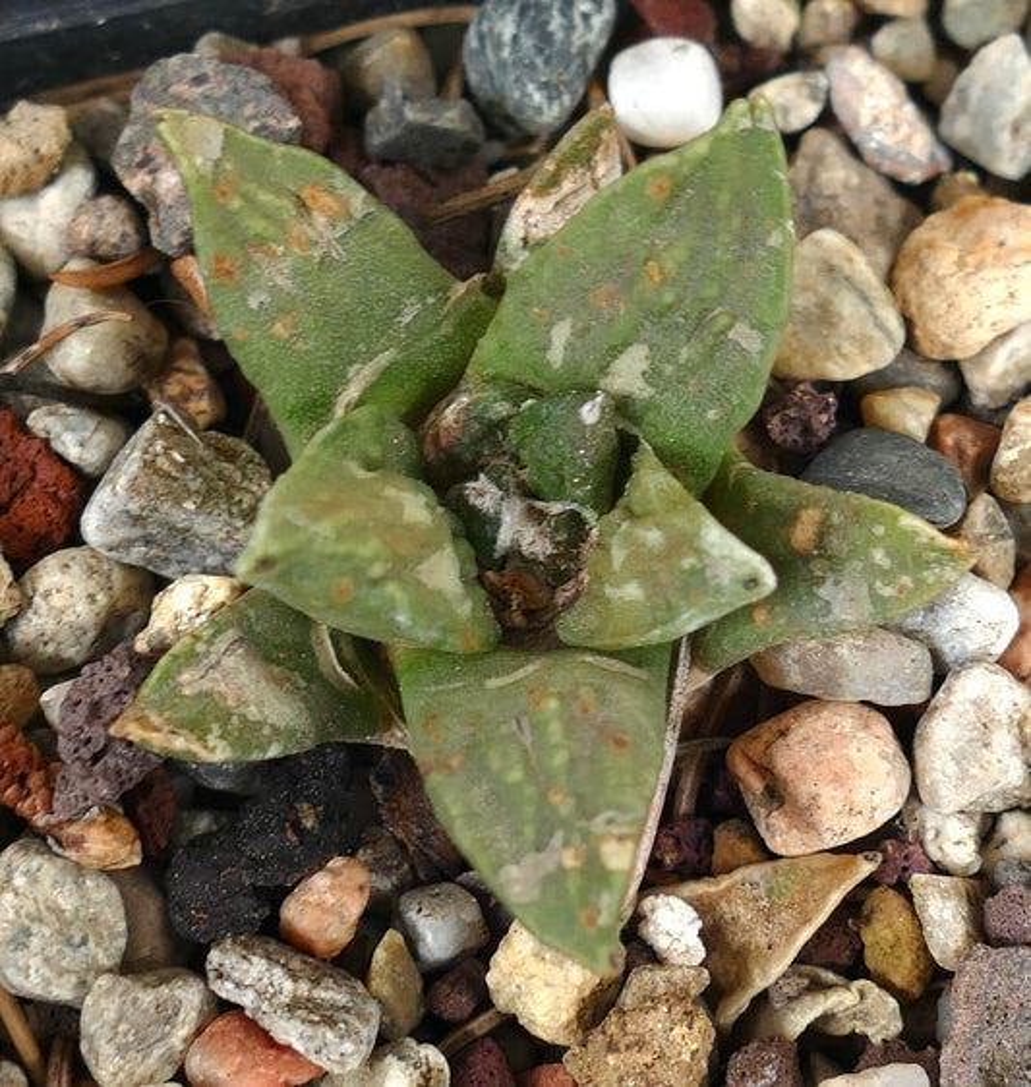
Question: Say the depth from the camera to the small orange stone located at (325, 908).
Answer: Somewhere near 13.2 cm.

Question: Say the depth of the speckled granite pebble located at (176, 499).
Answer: Somewhere near 13.5 cm.

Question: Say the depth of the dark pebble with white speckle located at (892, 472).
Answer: Somewhere near 13.9 cm.

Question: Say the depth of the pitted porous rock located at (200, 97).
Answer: Somewhere near 14.6 cm.

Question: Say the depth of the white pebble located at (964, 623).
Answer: Somewhere near 13.9 cm.

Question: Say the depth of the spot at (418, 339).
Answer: Somewhere near 12.8 cm.

